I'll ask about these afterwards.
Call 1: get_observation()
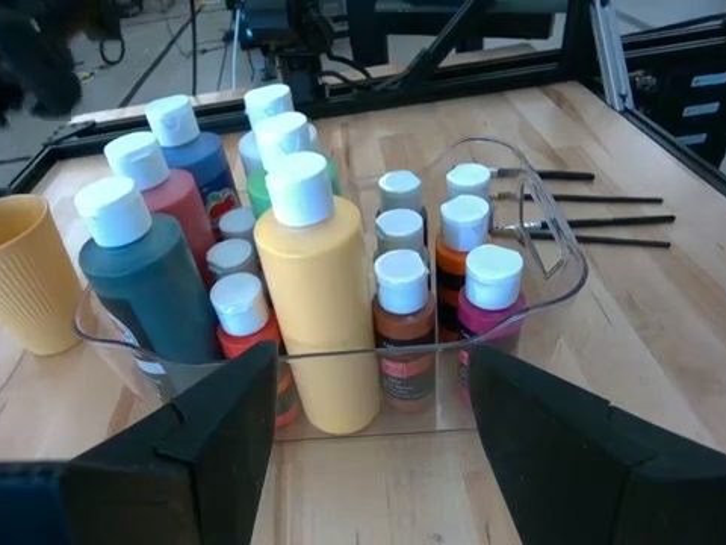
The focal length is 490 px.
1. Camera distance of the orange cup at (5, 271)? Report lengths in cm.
approximately 31.0 cm
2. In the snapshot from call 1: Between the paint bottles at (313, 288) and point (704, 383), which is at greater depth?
point (704, 383)
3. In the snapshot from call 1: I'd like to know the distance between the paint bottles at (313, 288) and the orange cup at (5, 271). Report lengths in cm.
approximately 23.9 cm
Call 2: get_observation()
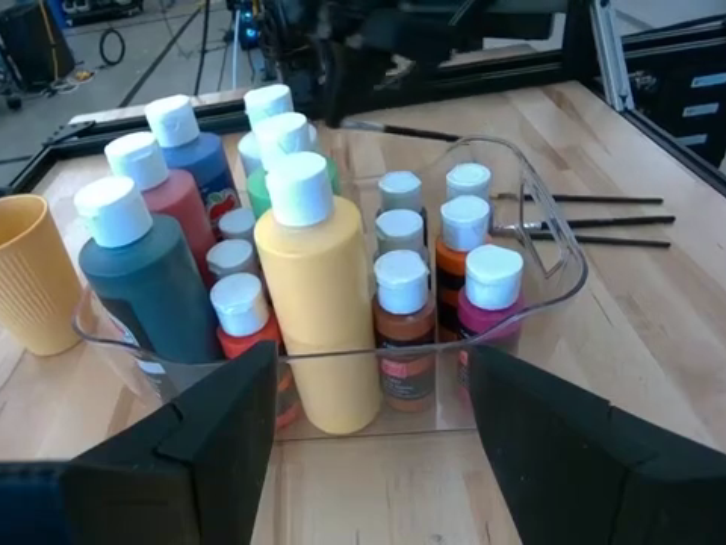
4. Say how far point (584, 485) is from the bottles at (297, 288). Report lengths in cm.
approximately 15.8 cm
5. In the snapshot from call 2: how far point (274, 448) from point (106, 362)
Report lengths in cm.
approximately 16.1 cm
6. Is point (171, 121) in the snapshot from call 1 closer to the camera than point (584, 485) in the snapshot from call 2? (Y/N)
N
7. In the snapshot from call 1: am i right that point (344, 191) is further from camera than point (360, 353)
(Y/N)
Y
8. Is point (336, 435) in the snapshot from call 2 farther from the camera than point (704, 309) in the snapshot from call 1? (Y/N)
N
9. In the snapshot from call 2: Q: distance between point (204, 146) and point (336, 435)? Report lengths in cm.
approximately 19.4 cm
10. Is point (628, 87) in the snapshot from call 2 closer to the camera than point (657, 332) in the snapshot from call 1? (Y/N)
N
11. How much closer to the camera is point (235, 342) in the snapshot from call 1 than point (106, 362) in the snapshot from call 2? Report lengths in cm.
11.0 cm
